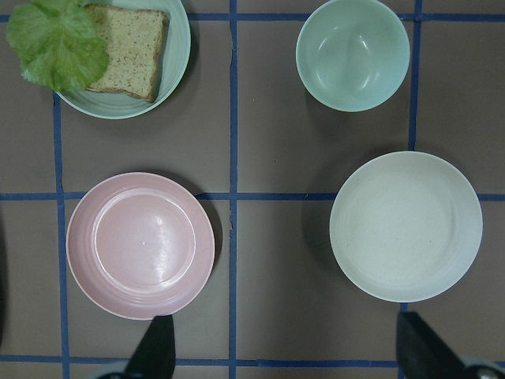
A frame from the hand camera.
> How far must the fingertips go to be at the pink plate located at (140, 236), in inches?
About 15.7 in.
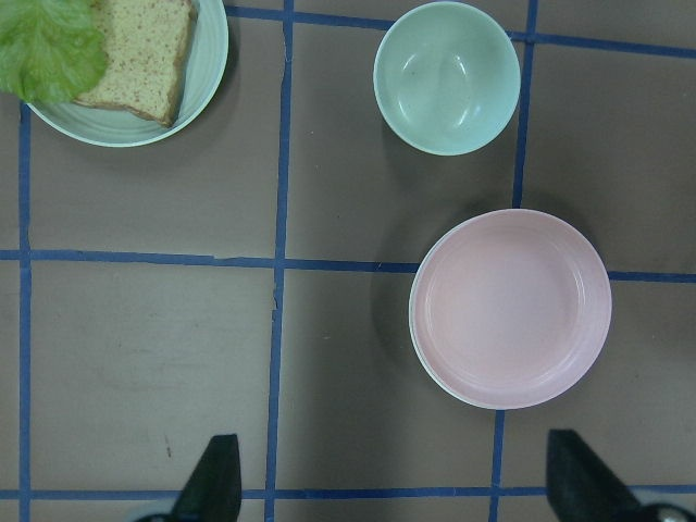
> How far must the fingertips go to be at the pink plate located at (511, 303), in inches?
About 15.7 in.
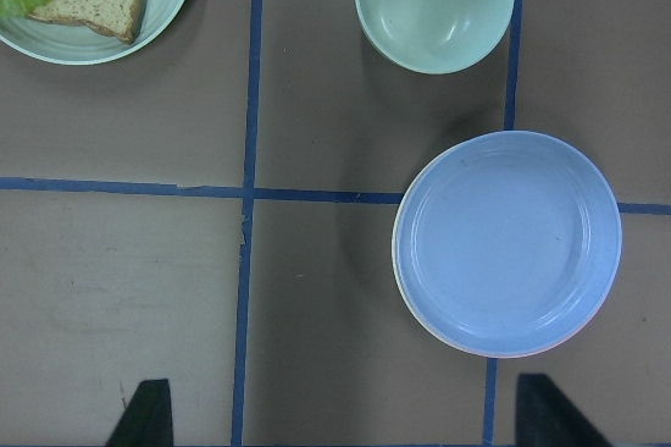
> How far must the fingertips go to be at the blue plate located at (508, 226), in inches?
About 16.4 in.
